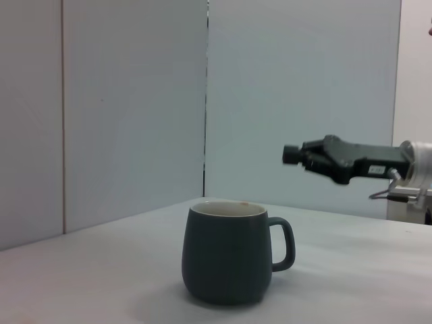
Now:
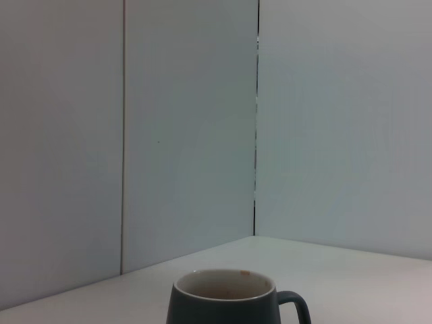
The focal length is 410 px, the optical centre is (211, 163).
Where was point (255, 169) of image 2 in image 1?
[205, 132]
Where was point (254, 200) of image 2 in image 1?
[203, 162]
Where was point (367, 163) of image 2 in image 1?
[311, 126]
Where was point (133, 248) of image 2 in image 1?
[77, 208]
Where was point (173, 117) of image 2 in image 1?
[118, 75]
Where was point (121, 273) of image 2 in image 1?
[64, 232]
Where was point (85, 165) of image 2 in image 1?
[21, 120]
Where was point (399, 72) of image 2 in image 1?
[344, 36]
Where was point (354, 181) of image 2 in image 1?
[299, 143]
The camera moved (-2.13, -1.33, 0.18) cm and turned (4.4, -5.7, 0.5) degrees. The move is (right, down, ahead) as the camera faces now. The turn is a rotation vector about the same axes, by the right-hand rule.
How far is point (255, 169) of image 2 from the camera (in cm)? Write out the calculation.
Same point in image 1: (205, 132)
Lens distortion: small
Corrected for the turn = (205, 132) rotated by (-4.4, 5.7, -0.5) degrees = (246, 163)
Disparity in x = 246 - 255 = -9 px, too small to triangulate
Depth by eye ≈ 92.4 cm
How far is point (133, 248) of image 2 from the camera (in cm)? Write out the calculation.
Same point in image 1: (77, 208)
Lens distortion: small
Corrected for the turn = (77, 208) rotated by (-4.4, 5.7, -0.5) degrees = (120, 240)
Disparity in x = 120 - 133 = -13 px
Pixels from centre = 120 - 211 = -91 px
Depth = (focal length × move right - pixels from centre × move ahead) / disparity = (410 × (-2.13) - (-91) × 0.18) / (-13) = (-873.3 - (-16.38)) / (-13) = -856.92 / (-13) = 65.9 cm
